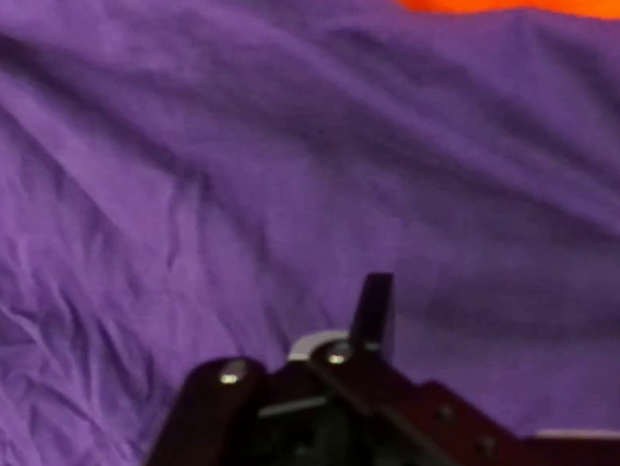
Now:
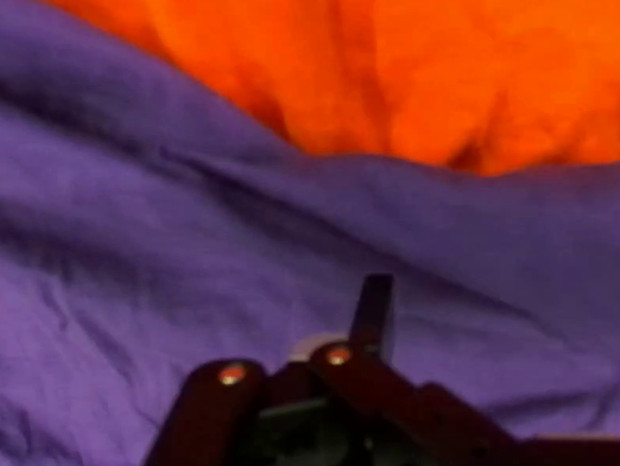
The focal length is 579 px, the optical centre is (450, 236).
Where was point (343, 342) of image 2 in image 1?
on the gripper
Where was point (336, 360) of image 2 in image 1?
on the gripper
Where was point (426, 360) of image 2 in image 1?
out of view
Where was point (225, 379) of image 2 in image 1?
on the gripper
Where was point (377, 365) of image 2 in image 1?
on the gripper
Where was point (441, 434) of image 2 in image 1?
on the gripper
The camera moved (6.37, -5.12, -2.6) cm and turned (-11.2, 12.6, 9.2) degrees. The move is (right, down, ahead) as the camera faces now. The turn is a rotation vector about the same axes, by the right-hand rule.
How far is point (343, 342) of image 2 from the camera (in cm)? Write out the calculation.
Same point in image 1: it moves with the camera, so can't triangulate
Estimated depth ≈ 11.6 cm
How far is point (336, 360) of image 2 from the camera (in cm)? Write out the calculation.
Same point in image 1: it moves with the camera, so can't triangulate
Estimated depth ≈ 11.0 cm
